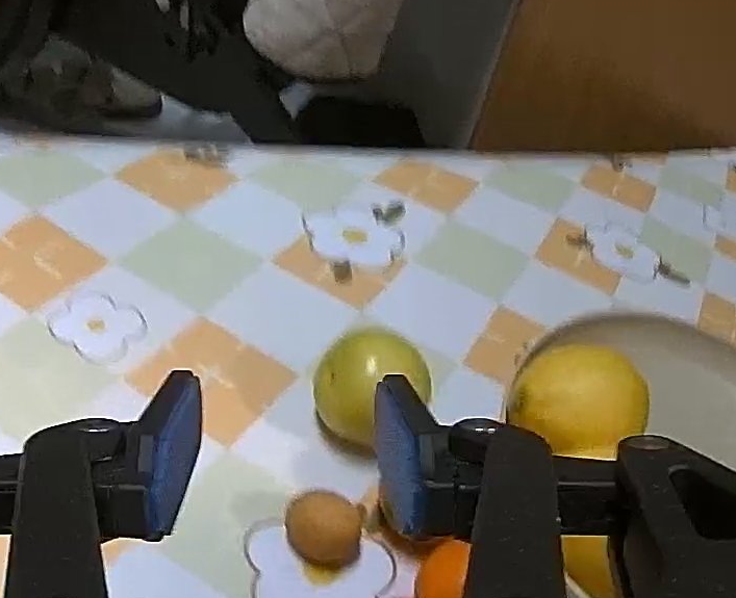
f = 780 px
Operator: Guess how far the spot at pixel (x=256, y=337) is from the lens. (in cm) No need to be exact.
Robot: 35
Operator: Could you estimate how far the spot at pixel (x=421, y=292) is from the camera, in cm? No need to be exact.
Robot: 41
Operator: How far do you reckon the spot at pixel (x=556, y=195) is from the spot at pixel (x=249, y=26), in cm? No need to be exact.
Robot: 45
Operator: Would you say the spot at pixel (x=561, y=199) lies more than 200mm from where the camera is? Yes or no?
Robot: yes
